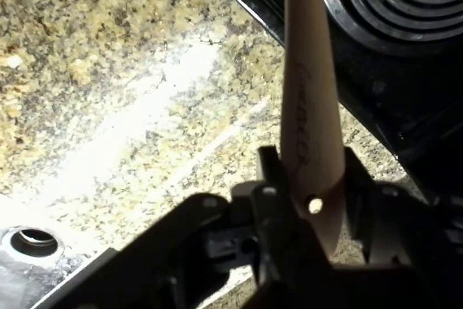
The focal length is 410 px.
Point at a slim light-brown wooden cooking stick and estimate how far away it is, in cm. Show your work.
Position in the image: (312, 90)
Opposite edges: (282, 94), (337, 94)
Size in the image = 337 - 282 = 55 px
True size ≈ 2.0 cm
Distance = focal length × true size / size in the image = 410 × 2.0 / 55 = 14.9 cm
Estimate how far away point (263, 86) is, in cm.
47.8
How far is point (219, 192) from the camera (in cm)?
57.2
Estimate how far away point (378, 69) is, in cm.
41.6
